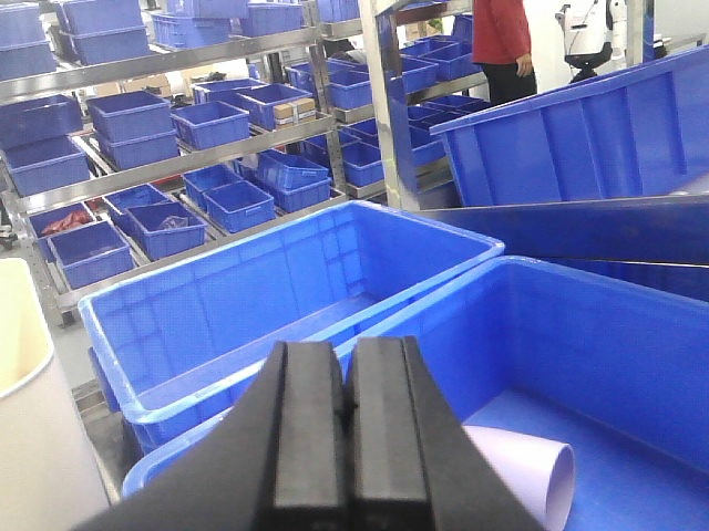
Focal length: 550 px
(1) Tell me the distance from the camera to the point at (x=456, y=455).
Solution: Approx. 8.1 centimeters.
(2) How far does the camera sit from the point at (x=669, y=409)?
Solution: Approx. 47.7 centimeters.
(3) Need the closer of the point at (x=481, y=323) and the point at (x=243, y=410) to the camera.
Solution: The point at (x=243, y=410).
